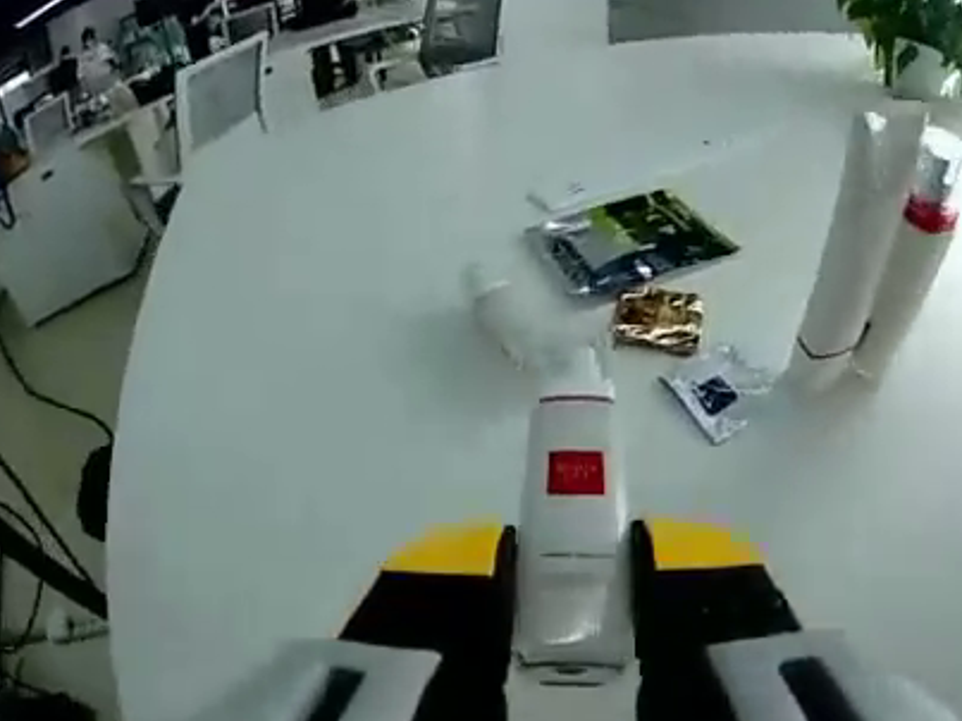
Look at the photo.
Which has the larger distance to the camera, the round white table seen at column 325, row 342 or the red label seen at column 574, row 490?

the round white table

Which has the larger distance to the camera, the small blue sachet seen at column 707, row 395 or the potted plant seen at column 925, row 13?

the potted plant

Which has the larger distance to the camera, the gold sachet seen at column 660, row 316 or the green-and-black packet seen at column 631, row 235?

the green-and-black packet

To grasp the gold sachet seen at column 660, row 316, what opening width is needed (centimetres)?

about 6.5 centimetres

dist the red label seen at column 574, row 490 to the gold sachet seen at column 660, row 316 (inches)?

about 9.9 inches

